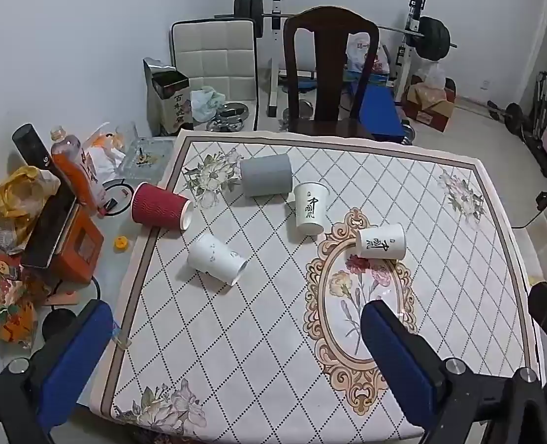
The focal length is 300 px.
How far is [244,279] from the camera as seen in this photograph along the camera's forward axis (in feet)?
1.799

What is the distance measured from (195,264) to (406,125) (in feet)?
6.352

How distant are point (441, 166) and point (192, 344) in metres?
0.771

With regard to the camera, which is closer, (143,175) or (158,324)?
(158,324)

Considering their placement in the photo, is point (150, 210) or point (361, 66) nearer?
point (150, 210)

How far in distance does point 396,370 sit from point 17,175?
63.4 cm

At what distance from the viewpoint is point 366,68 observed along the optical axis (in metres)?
1.213

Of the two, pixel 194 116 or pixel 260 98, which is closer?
pixel 194 116

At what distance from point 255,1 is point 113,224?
1.741m

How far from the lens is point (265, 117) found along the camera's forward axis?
2.045m

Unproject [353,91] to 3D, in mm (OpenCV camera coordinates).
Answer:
(562, -870, 1865)

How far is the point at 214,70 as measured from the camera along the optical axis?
1330 millimetres

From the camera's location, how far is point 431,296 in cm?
53.4

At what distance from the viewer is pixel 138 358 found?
1.462 ft

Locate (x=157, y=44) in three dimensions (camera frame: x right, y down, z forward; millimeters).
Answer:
(-488, -783, 1090)

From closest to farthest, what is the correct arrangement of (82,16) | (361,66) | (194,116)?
(82,16), (194,116), (361,66)

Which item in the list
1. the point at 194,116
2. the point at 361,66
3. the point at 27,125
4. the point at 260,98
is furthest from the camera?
the point at 260,98

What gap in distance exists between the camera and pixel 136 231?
0.603 metres

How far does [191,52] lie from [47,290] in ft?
4.117

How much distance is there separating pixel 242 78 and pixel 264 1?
3.236ft

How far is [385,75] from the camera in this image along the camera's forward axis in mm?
1922

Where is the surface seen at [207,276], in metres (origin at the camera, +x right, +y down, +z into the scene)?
(-0.122, 0.102, 0.549)

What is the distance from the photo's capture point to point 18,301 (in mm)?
401
